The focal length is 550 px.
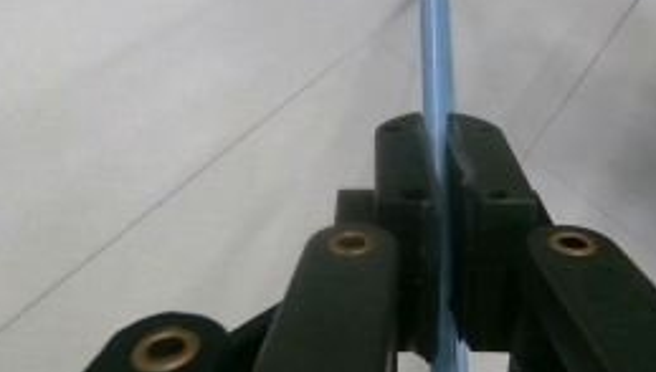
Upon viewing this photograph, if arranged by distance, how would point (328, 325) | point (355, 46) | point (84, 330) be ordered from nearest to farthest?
point (328, 325)
point (84, 330)
point (355, 46)

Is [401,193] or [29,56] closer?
[401,193]

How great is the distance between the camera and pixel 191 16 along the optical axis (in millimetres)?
246

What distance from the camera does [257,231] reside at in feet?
0.65

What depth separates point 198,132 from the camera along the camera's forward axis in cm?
21.5

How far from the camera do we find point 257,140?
218 mm

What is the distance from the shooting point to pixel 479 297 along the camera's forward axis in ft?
0.29

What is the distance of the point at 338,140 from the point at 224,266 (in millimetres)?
71

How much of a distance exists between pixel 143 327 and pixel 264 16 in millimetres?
209

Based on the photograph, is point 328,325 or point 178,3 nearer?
point 328,325

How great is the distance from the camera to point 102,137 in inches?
8.08

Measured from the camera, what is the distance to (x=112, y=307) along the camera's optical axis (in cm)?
17.4

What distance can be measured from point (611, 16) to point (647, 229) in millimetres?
149

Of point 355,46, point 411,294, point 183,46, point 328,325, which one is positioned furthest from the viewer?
point 355,46

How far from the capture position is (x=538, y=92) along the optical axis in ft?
0.88

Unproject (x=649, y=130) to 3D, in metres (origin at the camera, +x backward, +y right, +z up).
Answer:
(-0.271, 0.169, 0.030)

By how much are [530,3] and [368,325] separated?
29.3 centimetres

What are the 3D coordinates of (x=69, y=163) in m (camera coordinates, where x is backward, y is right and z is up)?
(-0.198, -0.086, 0.007)

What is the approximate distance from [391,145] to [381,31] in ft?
0.57

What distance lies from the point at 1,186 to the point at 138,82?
60mm

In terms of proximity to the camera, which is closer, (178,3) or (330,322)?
(330,322)

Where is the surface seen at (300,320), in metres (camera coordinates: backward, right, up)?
(-0.065, -0.003, -0.016)

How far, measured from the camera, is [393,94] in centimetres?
24.6
